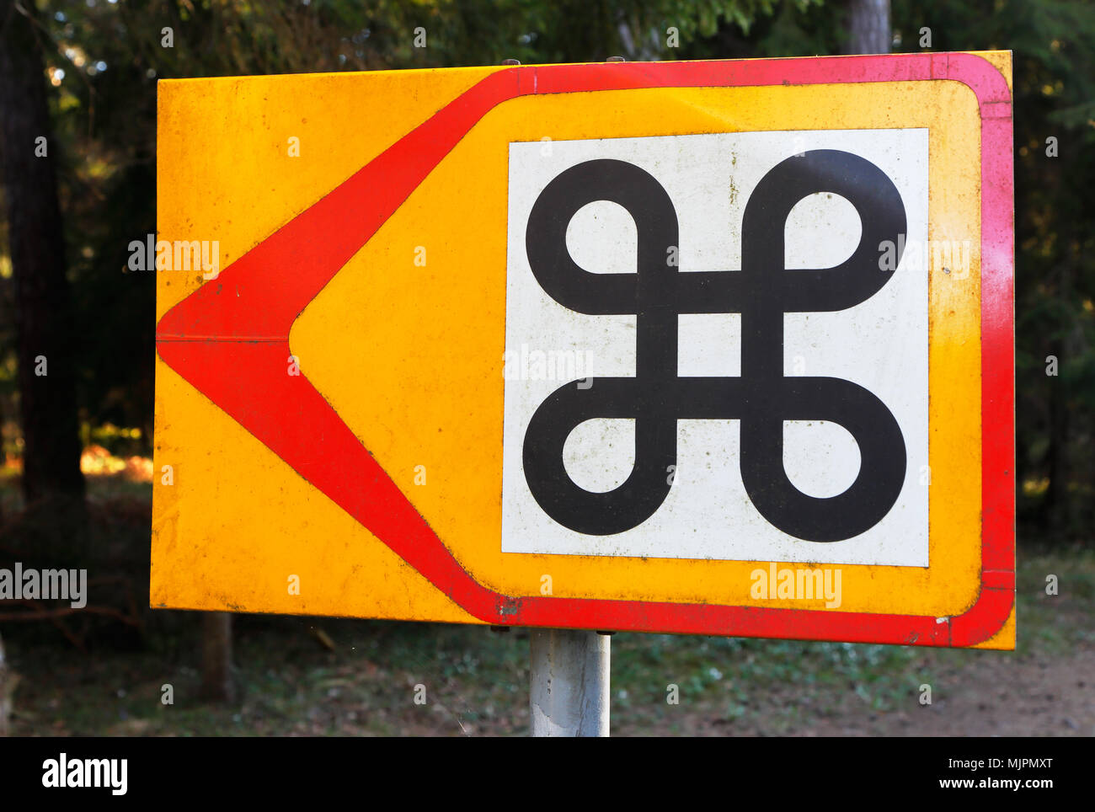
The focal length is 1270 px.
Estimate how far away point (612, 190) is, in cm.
91.7
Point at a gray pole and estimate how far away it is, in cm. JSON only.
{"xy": [569, 682], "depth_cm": 95.6}
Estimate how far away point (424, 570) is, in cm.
92.4
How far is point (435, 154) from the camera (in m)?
0.936
